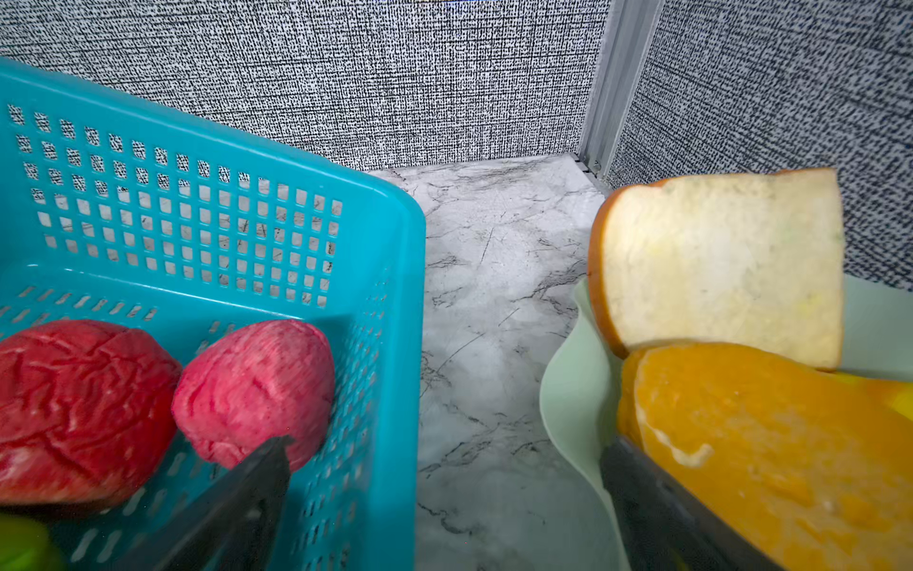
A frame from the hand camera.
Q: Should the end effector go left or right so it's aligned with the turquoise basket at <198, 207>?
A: left
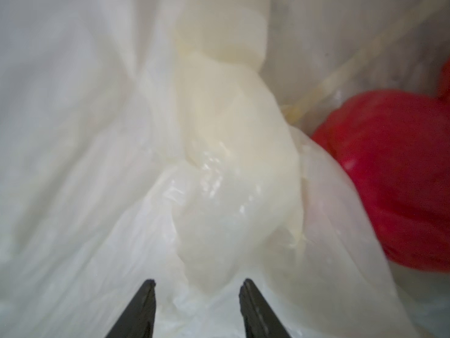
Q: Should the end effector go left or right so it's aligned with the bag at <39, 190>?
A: left
